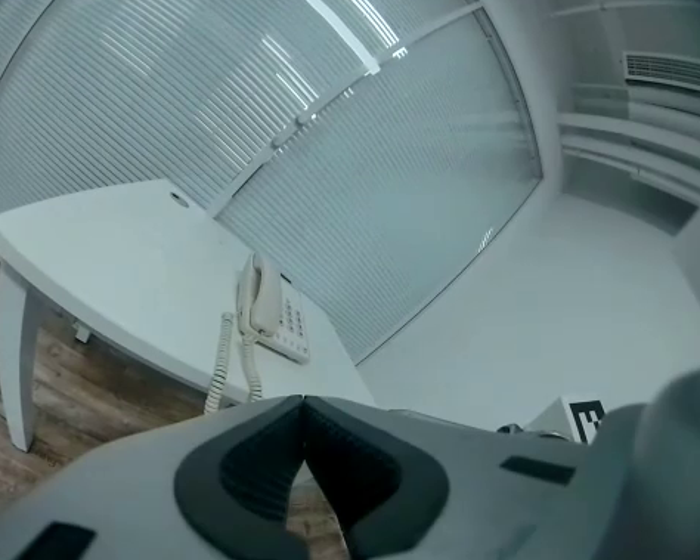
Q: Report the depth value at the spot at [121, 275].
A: I'd estimate 7.1 inches.
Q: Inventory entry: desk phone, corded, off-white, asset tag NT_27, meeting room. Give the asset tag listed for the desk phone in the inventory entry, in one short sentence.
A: The desk phone's asset tag is NT_27.
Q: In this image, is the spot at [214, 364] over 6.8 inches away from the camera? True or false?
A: True.
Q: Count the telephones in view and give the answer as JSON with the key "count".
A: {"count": 1}
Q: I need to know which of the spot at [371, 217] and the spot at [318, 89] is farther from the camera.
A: Looks like the spot at [371, 217].
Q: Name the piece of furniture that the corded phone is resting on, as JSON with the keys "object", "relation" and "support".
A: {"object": "corded phone", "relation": "on", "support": "white desk"}
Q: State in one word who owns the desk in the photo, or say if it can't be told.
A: Unknown
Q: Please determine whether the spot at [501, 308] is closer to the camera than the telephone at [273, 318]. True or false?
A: False.
